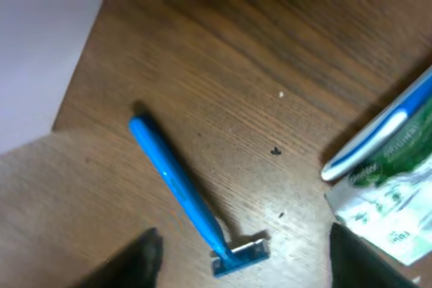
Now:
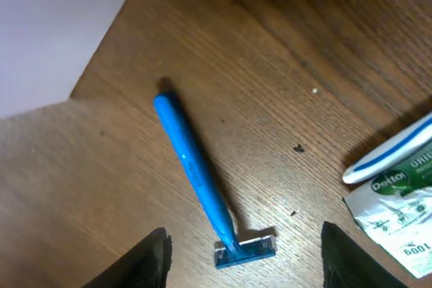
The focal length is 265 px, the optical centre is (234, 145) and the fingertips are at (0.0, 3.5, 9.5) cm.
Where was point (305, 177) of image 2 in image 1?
[287, 179]
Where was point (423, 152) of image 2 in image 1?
[393, 141]
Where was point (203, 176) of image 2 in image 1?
[187, 190]
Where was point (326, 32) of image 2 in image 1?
[281, 36]
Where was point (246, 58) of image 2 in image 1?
[210, 72]
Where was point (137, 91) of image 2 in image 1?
[112, 117]
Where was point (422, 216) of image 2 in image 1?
[398, 205]
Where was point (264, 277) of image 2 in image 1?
[263, 280]
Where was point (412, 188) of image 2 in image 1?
[384, 178]
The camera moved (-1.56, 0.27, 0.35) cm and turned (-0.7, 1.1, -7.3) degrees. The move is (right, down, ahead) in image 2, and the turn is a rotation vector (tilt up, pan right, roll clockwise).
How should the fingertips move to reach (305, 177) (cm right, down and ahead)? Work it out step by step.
In image 1: (287, 179)
Lens distortion: small
Corrected for the turn = (287, 179) rotated by (0.7, -1.1, 7.3) degrees = (277, 182)
Shift in x = 277 - 305 = -28 px
Pixels from centre = 277 - 234 = 43 px
Depth = (focal length * move right - pixels from centre * move ahead) / shift = (265 * (-1.56) - 43 * 0.35) / (-28) = (-413.4 - 15.05) / (-28) = -428.45 / (-28) = 15.3 cm
Right of the camera = (x - centre x) * depth / focal length = (305 - 234) * 15.3 / 265 = 4.1 cm
Down from the camera = (y - centre y) * depth / focal length = (177 - 145) * 15.3 / 265 = 1.8 cm
From the fingertips = (right, down, depth) - fingertips = (4.1, 1.8, 15.3) - (0.0, 3.5, 9.5) = (4.1, -1.7, 5.8) cm
Between the fingers? no
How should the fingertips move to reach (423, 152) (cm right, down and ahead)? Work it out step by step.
In image 1: (393, 141)
Lens distortion: small
Corrected for the turn = (393, 141) rotated by (0.7, -1.1, 7.3) degrees = (386, 158)
Shift in x = 386 - 423 = -37 px
Pixels from centre = 386 - 234 = 152 px
Depth = (focal length * move right - pixels from centre * move ahead) / shift = (265 * (-1.56) - 152 * 0.35) / (-37) = (-413.4 - 53.2) / (-37) = -466.6 / (-37) = 12.6 cm
Right of the camera = (x - centre x) * depth / focal length = (423 - 234) * 12.6 / 265 = 9.0 cm
Down from the camera = (y - centre y) * depth / focal length = (152 - 145) * 12.6 / 265 = 0.3 cm
From the fingertips = (right, down, depth) - fingertips = (9.0, 0.3, 12.6) - (0.0, 3.5, 9.5) = (9.0, -3.2, 3.1) cm
Between the fingers? no
